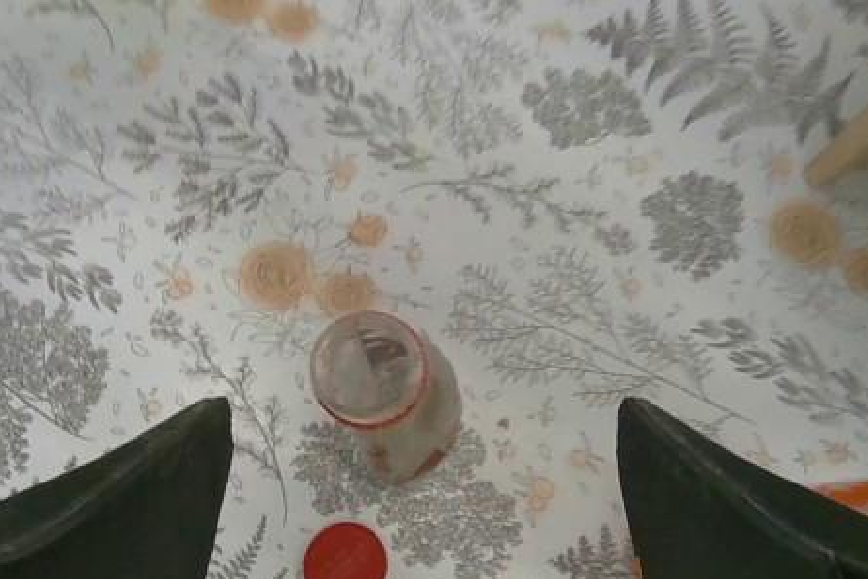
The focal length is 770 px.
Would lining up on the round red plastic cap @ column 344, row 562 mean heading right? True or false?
false
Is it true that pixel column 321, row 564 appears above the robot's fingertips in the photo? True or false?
false
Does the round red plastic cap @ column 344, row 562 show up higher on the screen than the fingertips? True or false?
false
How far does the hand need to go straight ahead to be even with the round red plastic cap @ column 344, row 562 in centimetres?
6.3 cm
